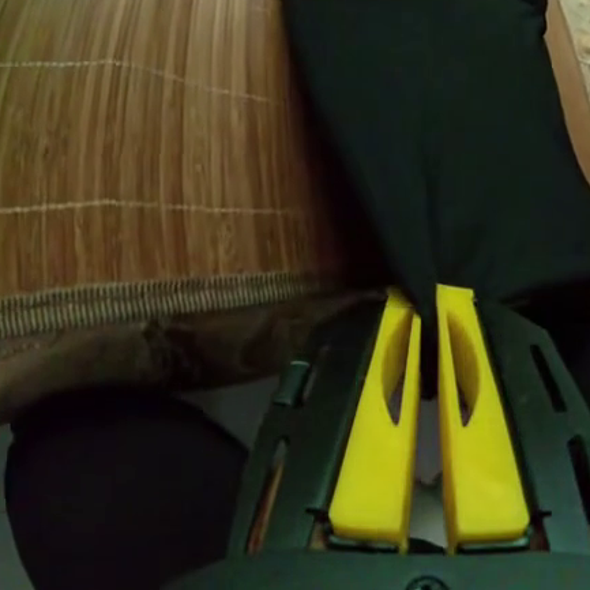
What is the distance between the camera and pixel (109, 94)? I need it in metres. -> around 0.175 m
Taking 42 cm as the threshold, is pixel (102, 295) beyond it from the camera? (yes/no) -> no
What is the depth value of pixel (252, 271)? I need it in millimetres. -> around 211 mm
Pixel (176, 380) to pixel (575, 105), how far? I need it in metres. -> around 0.880 m
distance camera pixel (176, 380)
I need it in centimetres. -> around 23.1 cm
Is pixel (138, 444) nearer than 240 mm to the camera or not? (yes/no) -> yes
